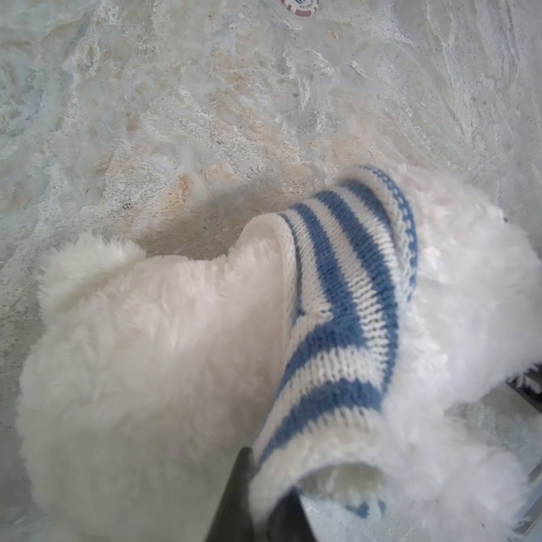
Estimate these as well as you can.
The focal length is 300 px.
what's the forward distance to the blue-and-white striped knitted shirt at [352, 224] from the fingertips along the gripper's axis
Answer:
1.7 in.
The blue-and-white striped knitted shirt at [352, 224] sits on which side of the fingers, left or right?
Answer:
Right.
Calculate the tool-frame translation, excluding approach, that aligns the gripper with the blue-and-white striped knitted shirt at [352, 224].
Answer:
Right: 1.4 in, up: 2.3 in.
